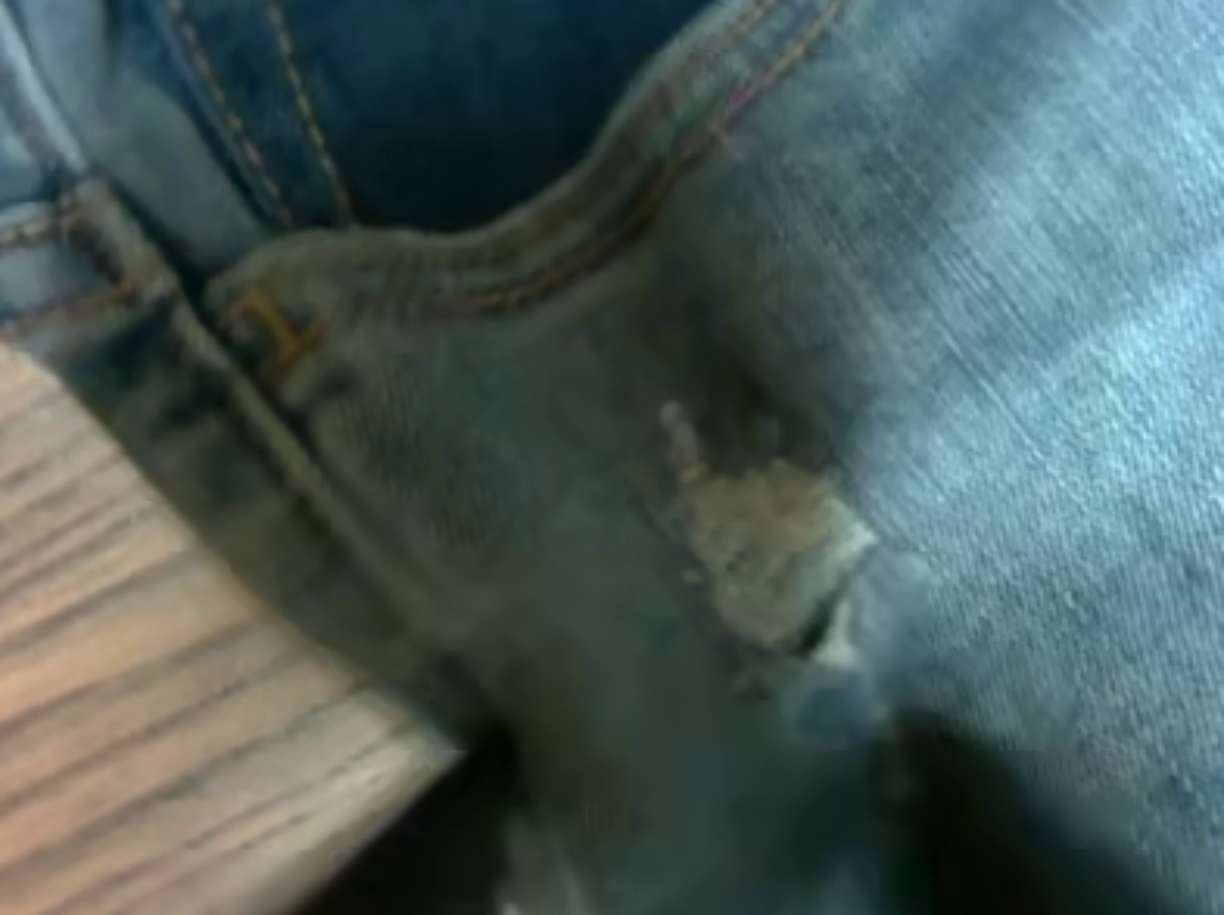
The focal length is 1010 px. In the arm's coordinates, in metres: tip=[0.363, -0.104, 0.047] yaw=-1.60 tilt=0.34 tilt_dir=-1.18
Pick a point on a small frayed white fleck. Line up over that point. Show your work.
Small frayed white fleck: pixel (761, 546)
Where the gripper would land: (685, 714)
Offset right in the image ≈ 0.010 m
Offset up in the image ≈ 0.016 m
Image right, in the arm's axes = (cos(yaw), sin(yaw)) = (cos(-1.60), sin(-1.60)) = (-0.029, -1.000)
Image up, in the arm's axes = (-sin(yaw), cos(yaw)) = (1.000, -0.029)
Move = offset right × image right + offset up × image up = 0.010 × (-0.029, -1.000) + 0.016 × (1.000, -0.029) = (0.016, -0.010) m
New position = tip + move = (0.363, -0.104) + (0.016, -0.010) = (0.379, -0.114) m
Length of the move = √(0.016² + (-0.010)²) = 0.019 m
Lined up already (within 0.02 m)? 0.019 < 0.02, so yes
